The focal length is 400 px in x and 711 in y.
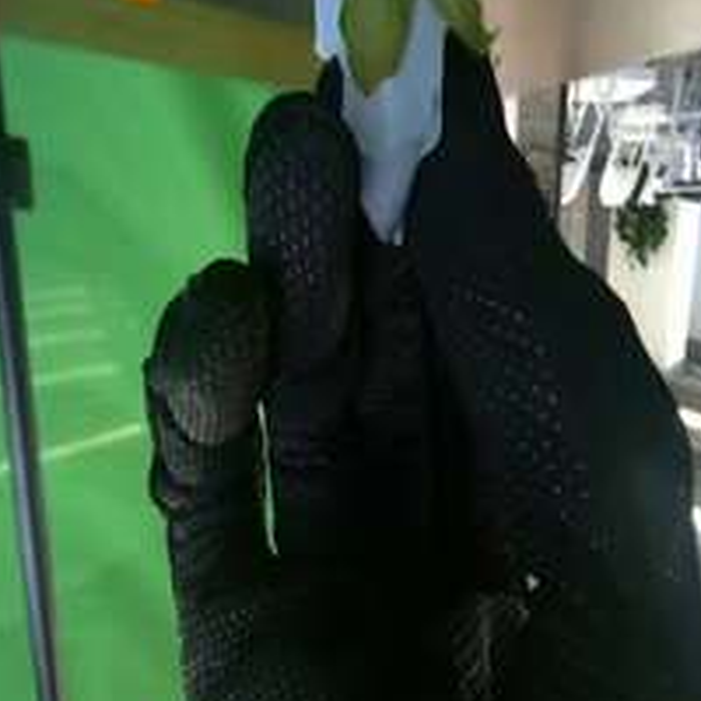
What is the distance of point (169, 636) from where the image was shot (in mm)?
1216

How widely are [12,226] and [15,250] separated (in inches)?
0.47

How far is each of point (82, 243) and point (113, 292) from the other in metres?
0.094

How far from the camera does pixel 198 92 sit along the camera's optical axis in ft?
3.741

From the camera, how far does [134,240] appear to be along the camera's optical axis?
107.2 cm

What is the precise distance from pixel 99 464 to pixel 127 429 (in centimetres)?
8.0

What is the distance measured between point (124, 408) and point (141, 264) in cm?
22.3

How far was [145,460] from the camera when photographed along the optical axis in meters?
1.131

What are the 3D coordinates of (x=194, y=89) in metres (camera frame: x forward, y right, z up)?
(1.131, -0.438, 0.413)

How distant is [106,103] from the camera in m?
1.008

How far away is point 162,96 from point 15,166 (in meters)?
0.860

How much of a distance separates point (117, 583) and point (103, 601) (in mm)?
39

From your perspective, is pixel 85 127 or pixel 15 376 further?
pixel 85 127

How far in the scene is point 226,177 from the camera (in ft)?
4.005

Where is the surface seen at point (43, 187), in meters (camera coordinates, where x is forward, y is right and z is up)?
(0.951, -0.715, 0.214)

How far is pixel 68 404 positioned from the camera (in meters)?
1.012

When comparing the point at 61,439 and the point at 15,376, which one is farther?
the point at 61,439

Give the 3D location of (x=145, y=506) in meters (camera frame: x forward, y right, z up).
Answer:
(1.141, -0.580, -0.249)

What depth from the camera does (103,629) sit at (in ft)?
3.621

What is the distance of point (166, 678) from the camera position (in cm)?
121.6
